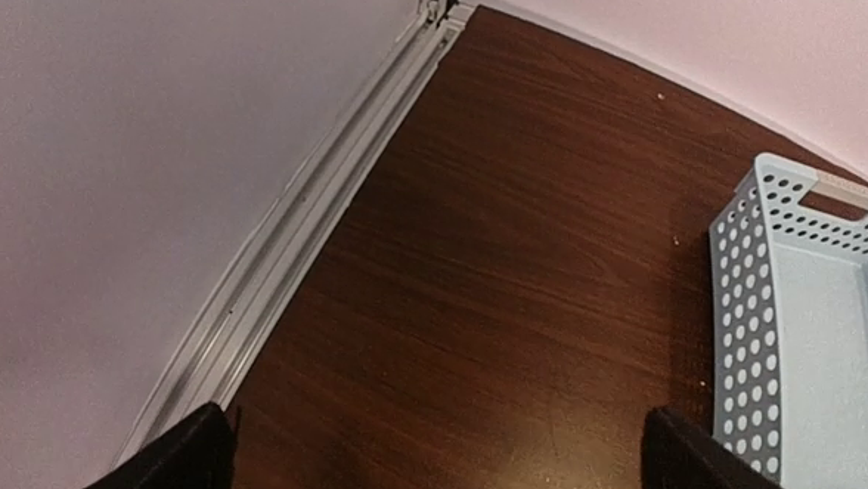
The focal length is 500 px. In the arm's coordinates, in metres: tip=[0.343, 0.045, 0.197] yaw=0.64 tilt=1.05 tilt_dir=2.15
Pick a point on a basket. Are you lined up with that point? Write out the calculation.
Basket: at (800, 272)
Going straight down, the gripper lands at: (401, 472)
Error right in the image ~ 0.328 m
Error up in the image ~ 0.124 m
Image right, in the arm's axes = (cos(yaw), sin(yaw)) = (cos(0.64), sin(0.64)) = (0.802, 0.597)
Image up, in the arm's axes = (-sin(yaw), cos(yaw)) = (-0.597, 0.802)
Move = error right * image right + error up * image up = 0.328 * (0.802, 0.597) + 0.124 * (-0.597, 0.802) = (0.189, 0.295) m
Target = tip + move = (0.343, 0.045) + (0.189, 0.295) = (0.532, 0.340) m
Length of the move = sqrt(0.189**2 + 0.295**2) = 0.350 m
Lined up (within 0.02 m)? 0.350 >= 0.02, so no
